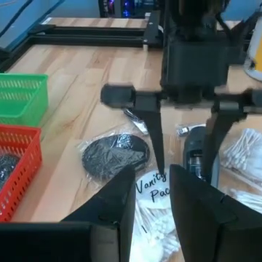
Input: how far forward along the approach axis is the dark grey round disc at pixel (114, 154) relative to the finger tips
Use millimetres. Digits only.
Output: 212
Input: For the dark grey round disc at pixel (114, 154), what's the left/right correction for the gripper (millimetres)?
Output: 39 left
